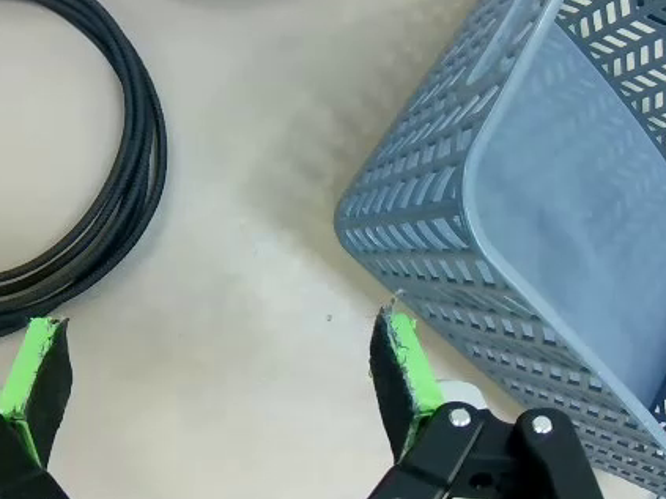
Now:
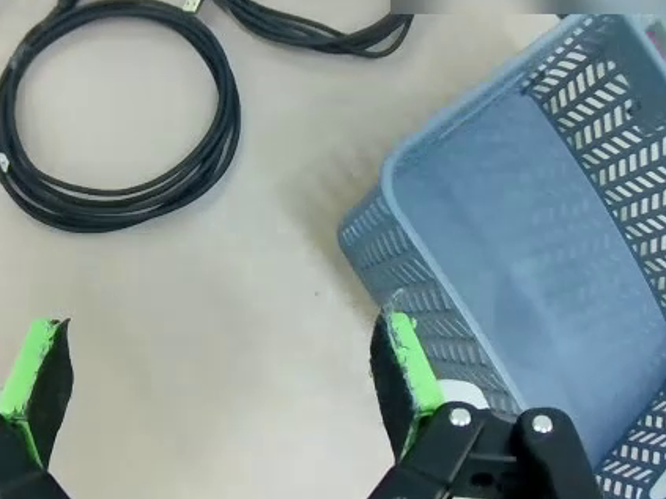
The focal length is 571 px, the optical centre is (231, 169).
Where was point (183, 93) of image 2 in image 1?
[68, 93]
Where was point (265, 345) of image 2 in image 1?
[282, 404]
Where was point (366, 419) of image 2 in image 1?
hidden
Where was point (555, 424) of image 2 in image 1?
on the gripper
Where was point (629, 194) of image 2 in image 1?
[651, 83]
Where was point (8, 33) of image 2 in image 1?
out of view
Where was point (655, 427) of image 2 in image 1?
out of view
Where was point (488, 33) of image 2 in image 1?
out of view
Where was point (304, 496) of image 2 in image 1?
out of view
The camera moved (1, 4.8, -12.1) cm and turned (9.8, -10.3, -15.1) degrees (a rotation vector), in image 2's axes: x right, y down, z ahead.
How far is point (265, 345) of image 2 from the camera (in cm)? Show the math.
Match in image 1: (282, 404)
Lens distortion: too large to triangulate
Depth ~ 34.3 cm
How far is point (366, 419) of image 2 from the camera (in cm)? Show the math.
Match in image 1: hidden, so can't triangulate
Depth ~ 33.4 cm
